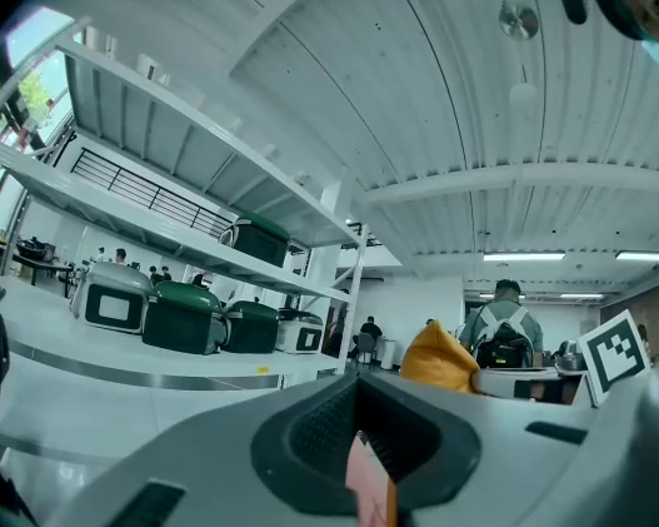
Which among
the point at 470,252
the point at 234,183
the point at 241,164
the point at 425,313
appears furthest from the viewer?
the point at 425,313

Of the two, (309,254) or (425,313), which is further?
(425,313)

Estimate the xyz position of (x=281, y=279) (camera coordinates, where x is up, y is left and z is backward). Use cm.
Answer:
(-7.0, 21.0, -82.3)

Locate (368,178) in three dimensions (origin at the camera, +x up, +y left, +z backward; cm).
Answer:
(98.8, -43.0, -205.1)

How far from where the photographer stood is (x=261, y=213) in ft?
4.048

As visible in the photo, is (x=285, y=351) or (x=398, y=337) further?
(x=398, y=337)

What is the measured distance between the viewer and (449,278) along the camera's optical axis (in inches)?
144.85

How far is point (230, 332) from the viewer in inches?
31.12

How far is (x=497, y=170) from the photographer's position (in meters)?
1.246

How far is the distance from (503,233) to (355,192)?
2.207m

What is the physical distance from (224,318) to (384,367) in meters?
3.984

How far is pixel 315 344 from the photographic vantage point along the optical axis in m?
1.167

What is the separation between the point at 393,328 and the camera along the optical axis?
13.430ft

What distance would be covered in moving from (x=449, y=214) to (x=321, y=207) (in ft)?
6.545

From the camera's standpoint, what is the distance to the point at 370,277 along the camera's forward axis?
4956mm

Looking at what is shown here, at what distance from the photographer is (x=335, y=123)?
147.3 centimetres

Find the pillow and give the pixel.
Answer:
[439,361]

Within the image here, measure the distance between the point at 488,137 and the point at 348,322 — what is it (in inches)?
73.24
